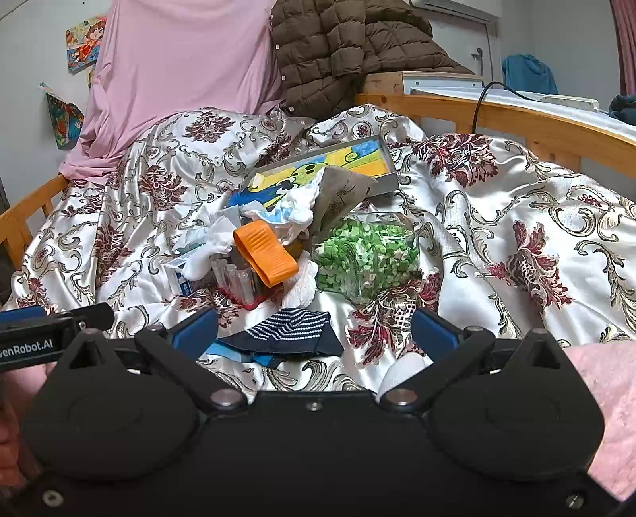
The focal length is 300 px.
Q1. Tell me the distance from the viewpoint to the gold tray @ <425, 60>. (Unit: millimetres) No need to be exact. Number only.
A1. Gold tray not found.

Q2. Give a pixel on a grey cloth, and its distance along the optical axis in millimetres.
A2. <341, 191>, 442 millimeters

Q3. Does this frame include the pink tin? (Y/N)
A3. N.

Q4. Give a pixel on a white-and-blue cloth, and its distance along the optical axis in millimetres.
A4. <294, 212>, 402 millimeters

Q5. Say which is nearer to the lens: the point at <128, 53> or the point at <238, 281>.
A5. point at <238, 281>

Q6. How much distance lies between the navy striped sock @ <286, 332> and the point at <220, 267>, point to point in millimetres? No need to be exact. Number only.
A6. 161

